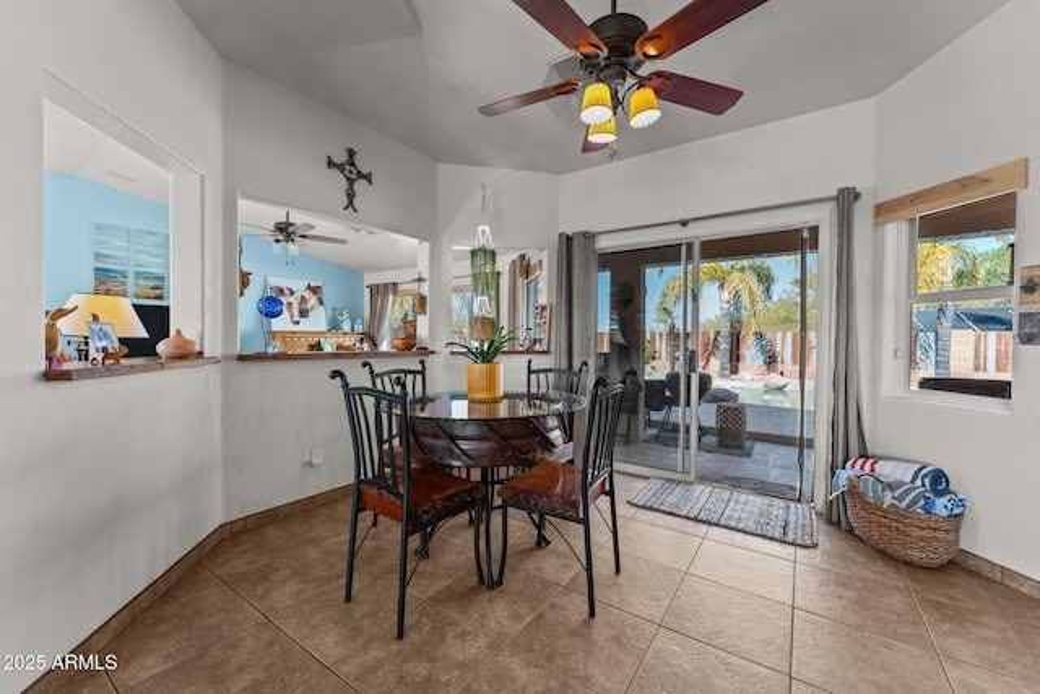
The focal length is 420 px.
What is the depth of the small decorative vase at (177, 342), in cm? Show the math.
Endpoints: (156, 347), (197, 347)
True size ≈ 20.7 cm
Size in pixels = 197 - 156 = 41 px
Depth = focal length × true size / size in pixels = 420 × 20.7 / 41 = 212.0 cm
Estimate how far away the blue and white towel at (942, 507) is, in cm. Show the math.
Endpoints: (921, 508), (967, 503)
True size ≈ 23.7 cm
Size in pixels = √((967 - 921)² + (508 - 503)²) = 46 px
Depth = focal length × true size / size in pixels = 420 × 23.7 / 46 = 216.4 cm
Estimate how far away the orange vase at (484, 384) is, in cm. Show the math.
Endpoints: (484, 362), (484, 402)
True size ≈ 22.2 cm
Size in pixels = 402 - 362 = 40 px
Depth = focal length × true size / size in pixels = 420 × 22.2 / 40 = 233.1 cm
